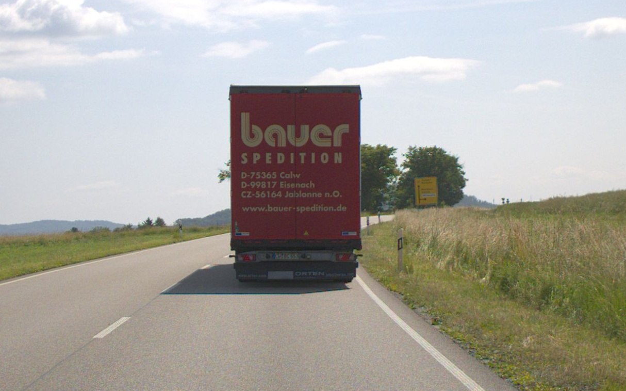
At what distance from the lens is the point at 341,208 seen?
33718 mm

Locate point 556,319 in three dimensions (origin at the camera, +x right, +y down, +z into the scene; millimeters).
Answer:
(3326, 1688, 24282)

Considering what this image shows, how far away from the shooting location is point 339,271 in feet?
111

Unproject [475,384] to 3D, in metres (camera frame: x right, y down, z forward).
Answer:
(1.46, 1.68, 15.88)

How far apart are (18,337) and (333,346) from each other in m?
4.34

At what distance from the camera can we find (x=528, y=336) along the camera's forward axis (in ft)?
69.6

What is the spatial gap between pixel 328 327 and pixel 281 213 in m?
10.5

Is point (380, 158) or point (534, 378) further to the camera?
point (380, 158)

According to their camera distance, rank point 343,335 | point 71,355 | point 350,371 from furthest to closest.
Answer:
point 343,335 → point 71,355 → point 350,371

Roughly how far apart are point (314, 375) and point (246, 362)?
1483 millimetres

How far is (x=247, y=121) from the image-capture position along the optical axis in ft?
111

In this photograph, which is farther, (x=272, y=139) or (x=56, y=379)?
(x=272, y=139)

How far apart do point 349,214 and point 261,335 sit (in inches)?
480

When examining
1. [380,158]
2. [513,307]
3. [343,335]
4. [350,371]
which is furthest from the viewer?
[380,158]

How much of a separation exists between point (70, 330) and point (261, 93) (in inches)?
460

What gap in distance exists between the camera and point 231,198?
3366 centimetres

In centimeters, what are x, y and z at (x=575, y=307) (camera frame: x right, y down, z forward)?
(373, 158, 2520)

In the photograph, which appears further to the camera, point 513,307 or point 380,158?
point 380,158

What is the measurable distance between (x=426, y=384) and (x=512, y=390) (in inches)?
35.1

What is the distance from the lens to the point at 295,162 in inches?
1325

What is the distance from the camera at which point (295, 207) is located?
33.7 meters

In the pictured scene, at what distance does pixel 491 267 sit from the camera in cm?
3743

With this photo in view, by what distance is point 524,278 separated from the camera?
30.0m
